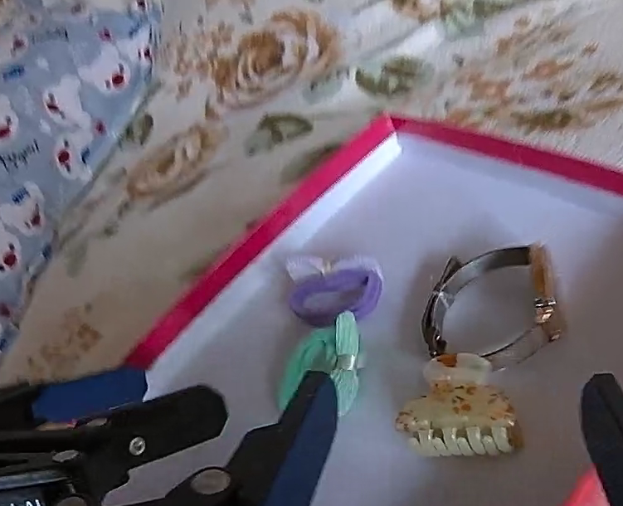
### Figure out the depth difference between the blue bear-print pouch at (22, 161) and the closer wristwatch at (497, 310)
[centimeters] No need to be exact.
~35 centimeters

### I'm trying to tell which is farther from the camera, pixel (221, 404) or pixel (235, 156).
Pixel (235, 156)

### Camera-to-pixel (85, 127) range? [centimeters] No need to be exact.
~63 centimeters

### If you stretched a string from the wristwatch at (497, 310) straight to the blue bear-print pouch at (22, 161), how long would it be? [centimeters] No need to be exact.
~59 centimeters

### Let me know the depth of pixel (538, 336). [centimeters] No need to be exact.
~18 centimeters

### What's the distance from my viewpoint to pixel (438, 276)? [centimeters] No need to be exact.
~24 centimeters

